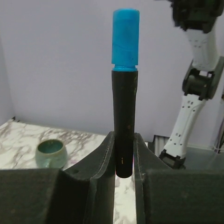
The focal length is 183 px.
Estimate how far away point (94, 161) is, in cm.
8.6
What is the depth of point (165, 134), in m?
0.920
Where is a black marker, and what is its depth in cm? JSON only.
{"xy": [124, 126], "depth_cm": 11.6}
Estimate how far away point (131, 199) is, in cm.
58.2
